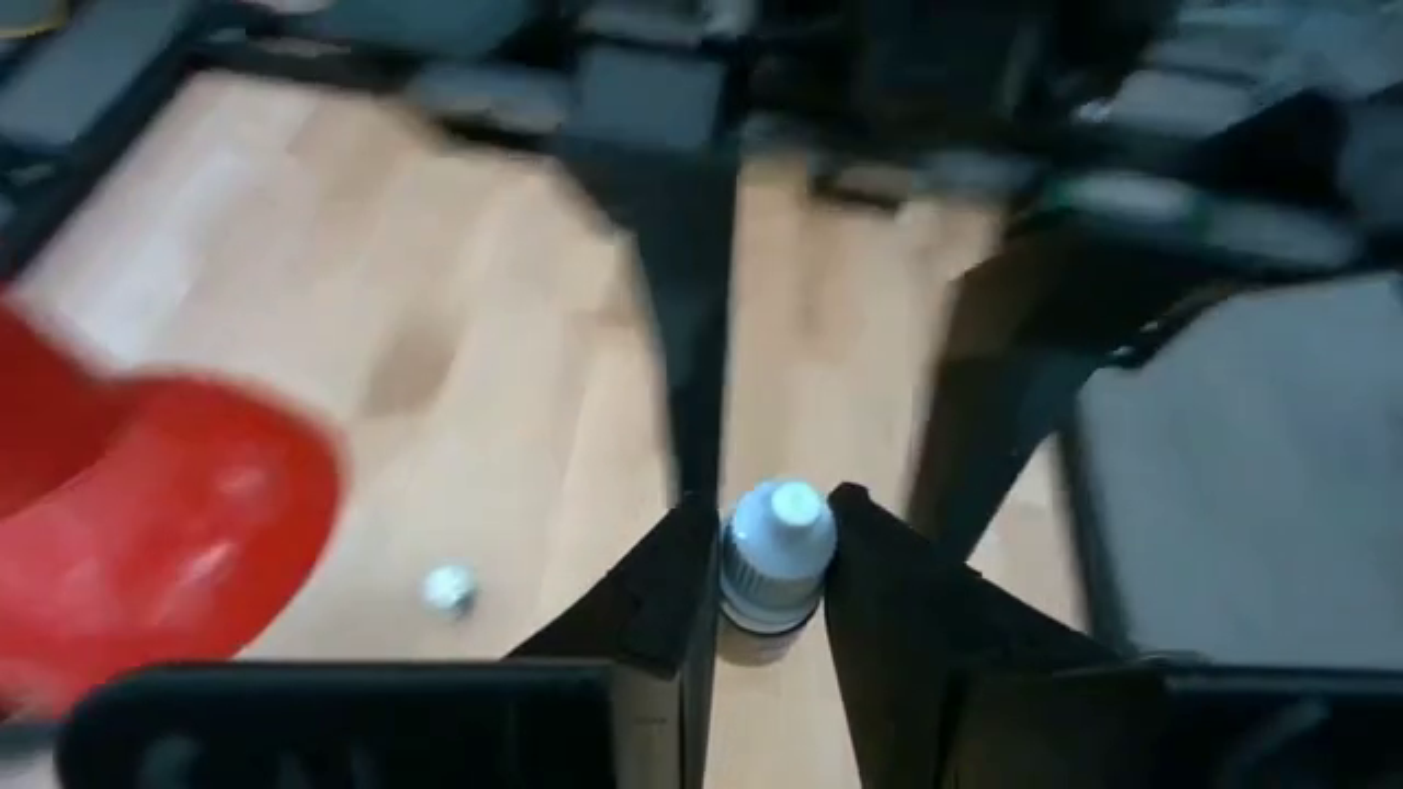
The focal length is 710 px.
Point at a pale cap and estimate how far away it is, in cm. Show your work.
Pixel: (777, 533)
Edges: (778, 481), (778, 634)
Size in the image = 634 − 481 = 153 px
Real size ≈ 2.2 cm
Depth = focal length × real size / size in the image = 710 × 2.2 / 153 = 10.2 cm
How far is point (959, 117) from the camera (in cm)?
11.8
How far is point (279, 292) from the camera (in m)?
0.495
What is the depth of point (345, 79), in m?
0.612
